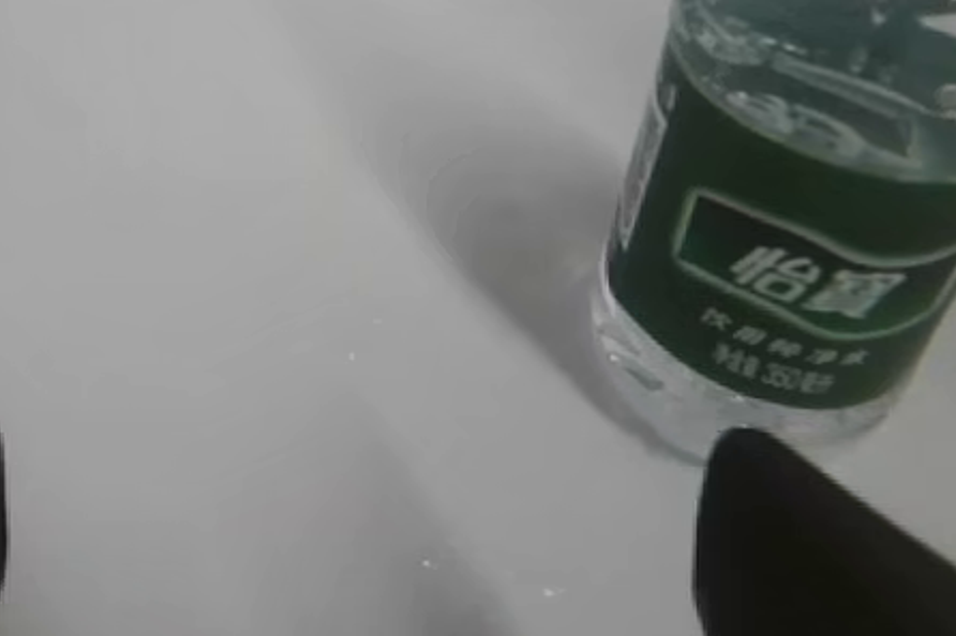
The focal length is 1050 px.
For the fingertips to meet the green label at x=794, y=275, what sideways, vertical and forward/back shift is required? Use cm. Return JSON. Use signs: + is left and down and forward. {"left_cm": -6.1, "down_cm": -0.9, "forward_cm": 3.7}
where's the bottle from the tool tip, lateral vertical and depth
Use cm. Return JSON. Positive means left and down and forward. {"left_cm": -6.1, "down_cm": -2.9, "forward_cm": 3.1}
